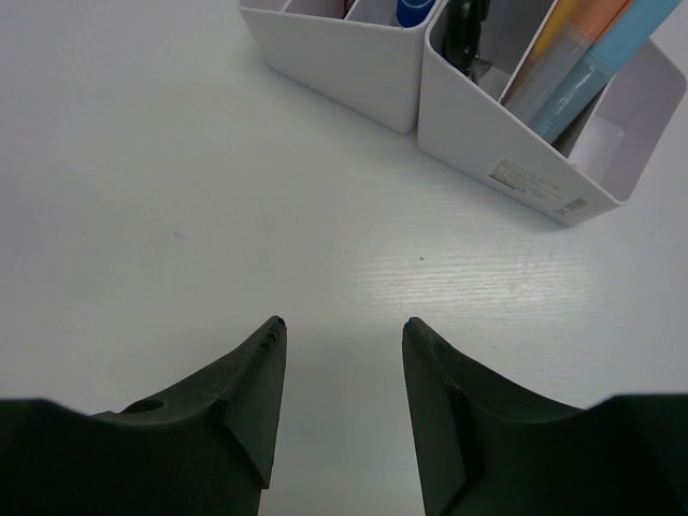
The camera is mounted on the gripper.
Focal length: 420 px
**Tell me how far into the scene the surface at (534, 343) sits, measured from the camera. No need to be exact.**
approx. 312 millimetres

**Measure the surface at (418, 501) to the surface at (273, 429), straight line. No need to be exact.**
approx. 235 millimetres

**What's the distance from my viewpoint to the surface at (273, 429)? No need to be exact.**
approx. 120 millimetres

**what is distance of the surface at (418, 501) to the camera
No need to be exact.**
approx. 305 millimetres

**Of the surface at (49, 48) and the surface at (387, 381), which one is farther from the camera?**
the surface at (49, 48)

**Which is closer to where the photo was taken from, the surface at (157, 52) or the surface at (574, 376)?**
the surface at (574, 376)

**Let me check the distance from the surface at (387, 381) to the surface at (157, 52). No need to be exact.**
approx. 346 millimetres

